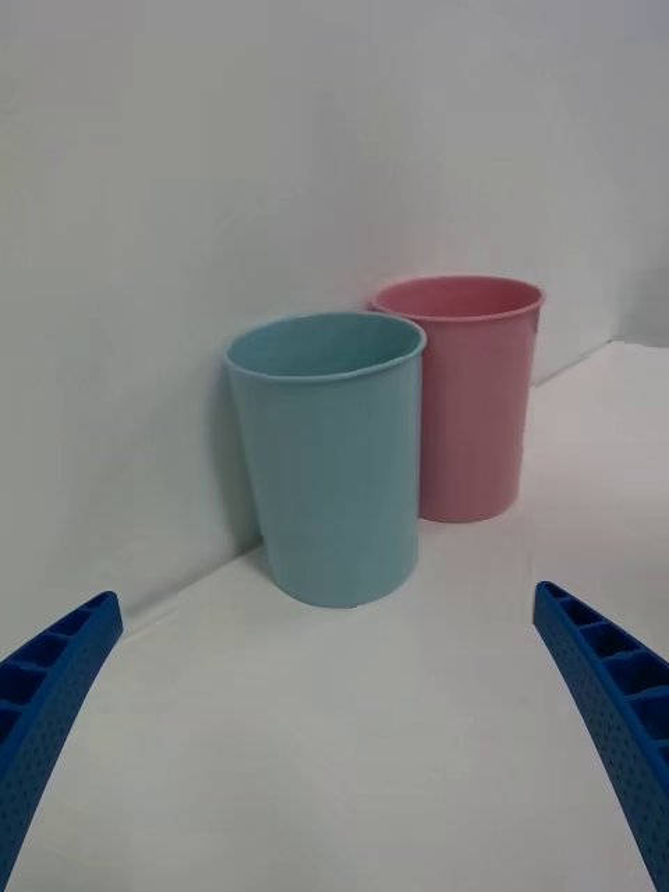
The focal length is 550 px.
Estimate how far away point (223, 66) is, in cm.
40.0
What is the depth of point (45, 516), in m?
0.427
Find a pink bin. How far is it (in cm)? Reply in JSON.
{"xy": [473, 406], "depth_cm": 51.2}
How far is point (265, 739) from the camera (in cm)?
39.1
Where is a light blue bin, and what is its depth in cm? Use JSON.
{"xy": [335, 474], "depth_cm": 42.2}
